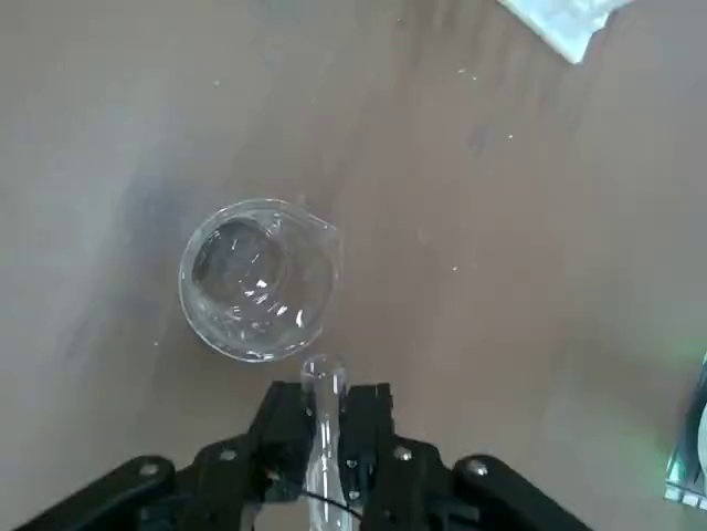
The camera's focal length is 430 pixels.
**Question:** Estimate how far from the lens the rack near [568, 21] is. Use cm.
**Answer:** The rack near [568, 21] sits about 37.4 centimeters away.

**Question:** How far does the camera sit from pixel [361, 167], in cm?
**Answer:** The camera is 32.0 centimeters from pixel [361, 167].

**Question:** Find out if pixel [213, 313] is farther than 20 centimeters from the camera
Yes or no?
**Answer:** yes

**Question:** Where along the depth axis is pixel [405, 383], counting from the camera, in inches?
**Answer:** Pixel [405, 383] sits about 13.9 inches away.

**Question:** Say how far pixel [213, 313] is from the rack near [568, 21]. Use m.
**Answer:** Roughly 0.387 meters in a straight line.

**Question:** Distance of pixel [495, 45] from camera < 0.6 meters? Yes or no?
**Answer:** yes

